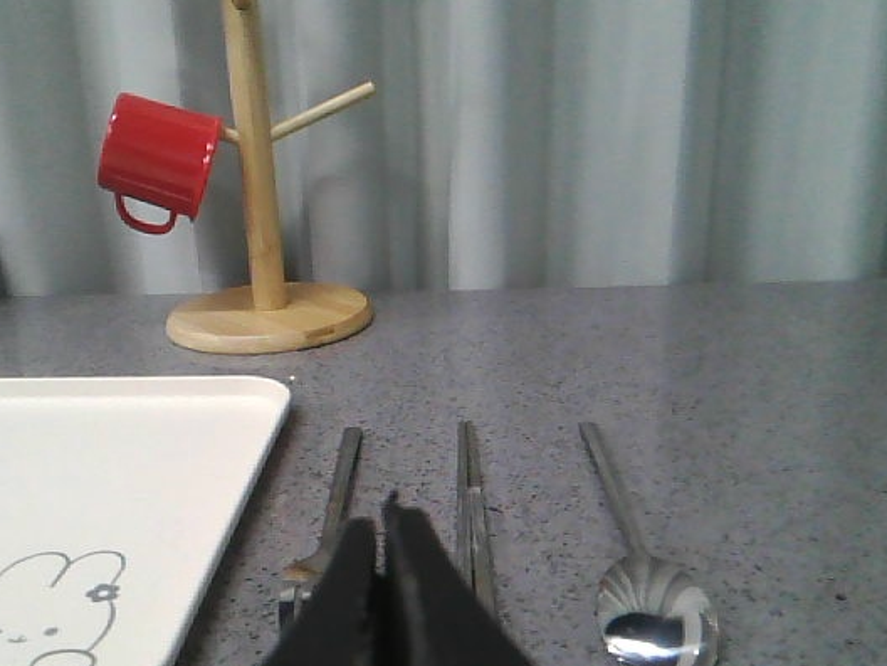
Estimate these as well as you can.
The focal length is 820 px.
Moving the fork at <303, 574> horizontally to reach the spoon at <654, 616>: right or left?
Right.
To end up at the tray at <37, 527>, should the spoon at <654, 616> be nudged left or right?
Left.
